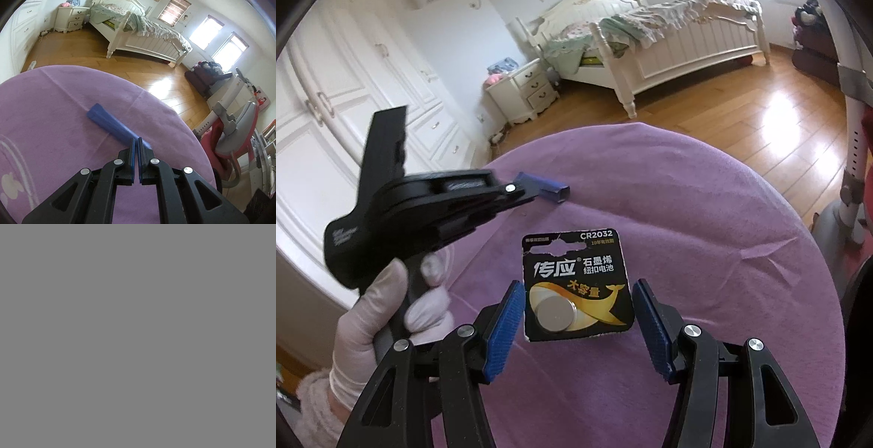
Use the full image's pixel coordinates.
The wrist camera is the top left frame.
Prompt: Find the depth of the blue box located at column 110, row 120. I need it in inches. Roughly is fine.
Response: roughly 5 in

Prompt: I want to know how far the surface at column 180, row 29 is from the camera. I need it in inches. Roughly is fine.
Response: roughly 101 in

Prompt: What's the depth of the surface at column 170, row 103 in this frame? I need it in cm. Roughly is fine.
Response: roughly 136 cm

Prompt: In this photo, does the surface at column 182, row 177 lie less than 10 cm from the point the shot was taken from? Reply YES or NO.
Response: YES

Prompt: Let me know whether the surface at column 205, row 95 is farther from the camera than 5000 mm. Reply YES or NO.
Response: NO

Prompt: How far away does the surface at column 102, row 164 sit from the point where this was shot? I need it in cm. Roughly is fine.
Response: roughly 11 cm

